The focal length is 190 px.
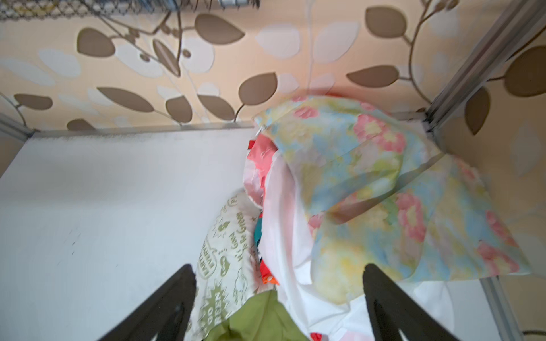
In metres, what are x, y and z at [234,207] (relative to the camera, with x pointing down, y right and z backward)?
(0.075, -0.081, -0.364)

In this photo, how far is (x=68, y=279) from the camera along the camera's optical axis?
1.236 ft

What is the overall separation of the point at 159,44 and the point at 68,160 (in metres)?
0.423

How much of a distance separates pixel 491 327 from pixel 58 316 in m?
0.731

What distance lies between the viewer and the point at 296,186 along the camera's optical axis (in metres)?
0.230

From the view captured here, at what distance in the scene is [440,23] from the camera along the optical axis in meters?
0.312

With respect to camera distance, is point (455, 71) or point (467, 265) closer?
point (467, 265)

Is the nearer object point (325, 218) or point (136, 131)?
point (325, 218)

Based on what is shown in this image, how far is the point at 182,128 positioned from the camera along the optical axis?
52.2cm

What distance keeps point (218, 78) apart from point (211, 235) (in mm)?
304

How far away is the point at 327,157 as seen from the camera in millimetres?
230

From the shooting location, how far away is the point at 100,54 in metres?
0.372

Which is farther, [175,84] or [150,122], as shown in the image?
[150,122]

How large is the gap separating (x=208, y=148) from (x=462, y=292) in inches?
21.97

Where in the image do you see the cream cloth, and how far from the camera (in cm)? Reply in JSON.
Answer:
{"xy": [225, 259], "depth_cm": 32.5}

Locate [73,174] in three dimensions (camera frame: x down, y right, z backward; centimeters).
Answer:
(2.0, -52.1, -48.8)

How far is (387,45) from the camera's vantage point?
0.347m

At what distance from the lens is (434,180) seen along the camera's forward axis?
0.232 meters
